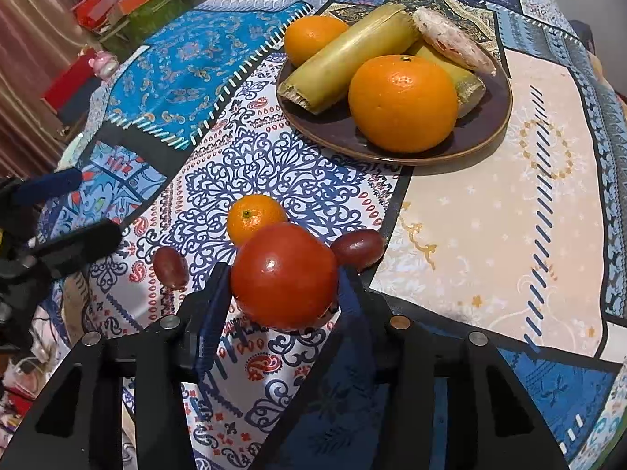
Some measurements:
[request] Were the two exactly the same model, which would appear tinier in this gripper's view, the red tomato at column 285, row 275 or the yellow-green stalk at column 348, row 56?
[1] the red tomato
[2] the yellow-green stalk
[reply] 2
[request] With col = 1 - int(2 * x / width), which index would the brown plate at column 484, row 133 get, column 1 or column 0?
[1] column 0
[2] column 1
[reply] 1
